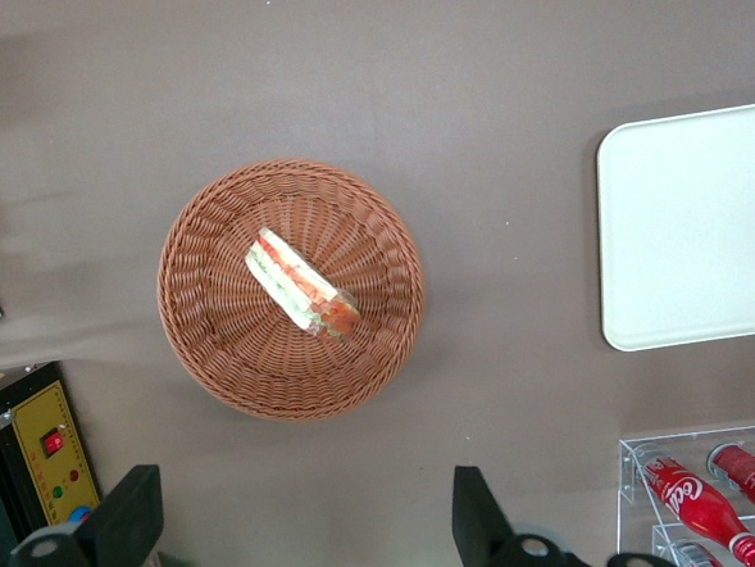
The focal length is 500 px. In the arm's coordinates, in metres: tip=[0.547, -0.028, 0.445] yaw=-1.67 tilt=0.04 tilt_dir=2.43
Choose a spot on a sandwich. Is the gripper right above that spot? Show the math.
Sandwich: pixel (304, 284)
Spot straight below the gripper: (341, 302)
Offset right in the picture ~ -0.036 m
Offset up in the picture ~ 0.017 m
Picture right, in the arm's axes = (cos(yaw), sin(yaw)) = (cos(-1.67), sin(-1.67)) = (-0.099, -0.995)
Picture up, in the arm's axes = (-sin(yaw), cos(yaw)) = (0.995, -0.099)
Move = offset right * picture right + offset up * picture up = -0.036 * (-0.099, -0.995) + 0.017 * (0.995, -0.099) = (0.020, 0.034) m
Target = tip + move = (0.547, -0.028) + (0.020, 0.034) = (0.567, 0.006) m
Distance to move = sqrt(0.020**2 + 0.034**2) = 0.039 m
Lined up (within 0.02 m)? 0.039 >= 0.02, so no
